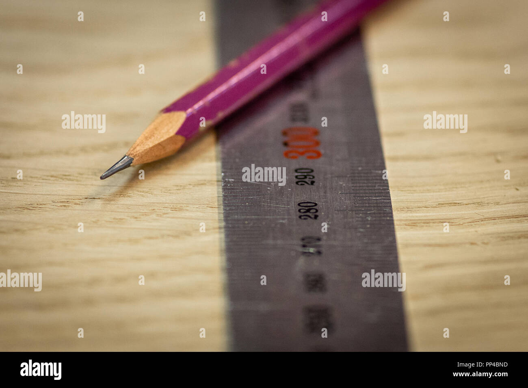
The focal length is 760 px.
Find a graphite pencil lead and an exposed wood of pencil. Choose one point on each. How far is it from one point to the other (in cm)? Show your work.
Graphite pencil lead: at (118, 167), depth: about 11.8 cm
Exposed wood of pencil: at (159, 139), depth: about 12.0 cm
Gap in the image plane: about 0.8 cm
Depth gap = 12.0 - 11.8 = 0.2 cm
Total distance = sqrt(gap in the image plane^2 + depth gap^2) = sqrt(0.8^2 + 0.2^2) = 0.8 cm
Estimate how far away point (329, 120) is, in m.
0.132
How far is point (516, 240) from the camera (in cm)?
11.9
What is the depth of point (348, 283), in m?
0.113
